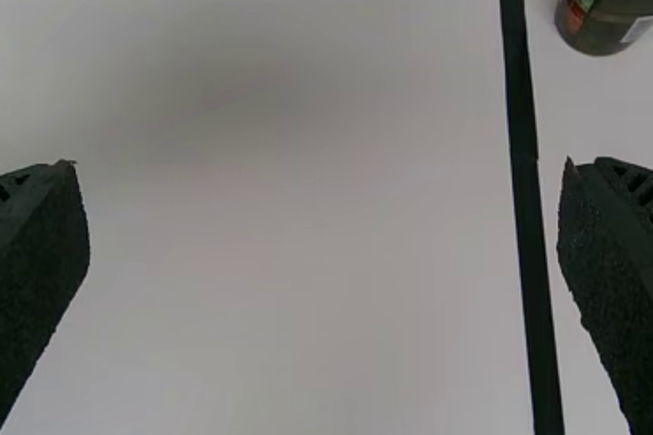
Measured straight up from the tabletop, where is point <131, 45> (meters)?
0.000 m.
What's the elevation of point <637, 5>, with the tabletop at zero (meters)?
0.072 m.
